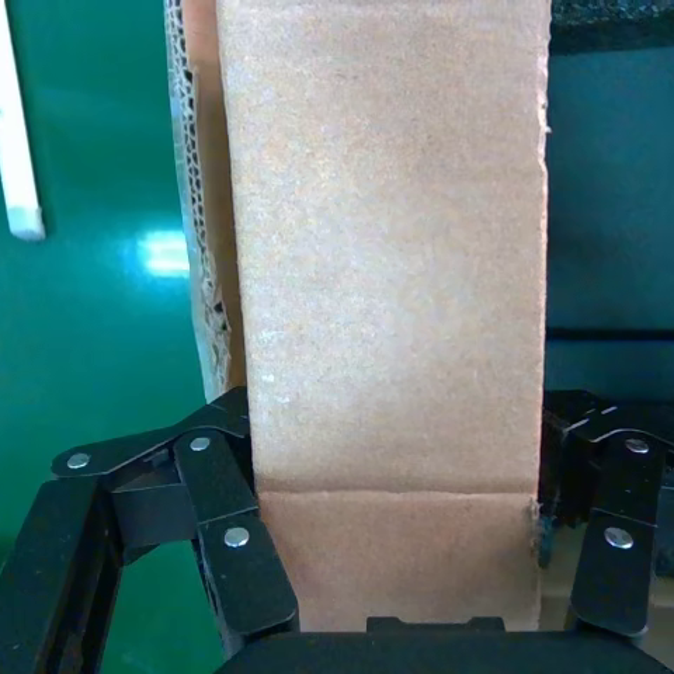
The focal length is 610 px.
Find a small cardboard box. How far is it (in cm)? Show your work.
Location: (388, 268)
Opposite edges: (243, 315), (544, 315)
Size in the image = 544 - 243 = 301 px
Real size ≈ 5.6 cm
Depth = focal length · real size / size in the image = 610 · 5.6 / 301 = 11.3 cm
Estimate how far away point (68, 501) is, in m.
0.106
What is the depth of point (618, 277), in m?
0.423
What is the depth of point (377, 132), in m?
0.108
